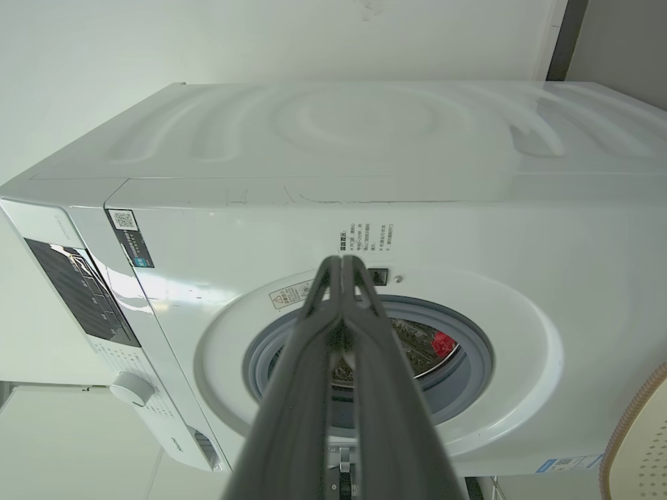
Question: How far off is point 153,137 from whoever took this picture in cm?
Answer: 40.8 centimeters

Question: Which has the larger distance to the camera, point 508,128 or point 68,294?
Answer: point 508,128

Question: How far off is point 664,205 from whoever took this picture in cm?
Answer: 28.4 centimeters

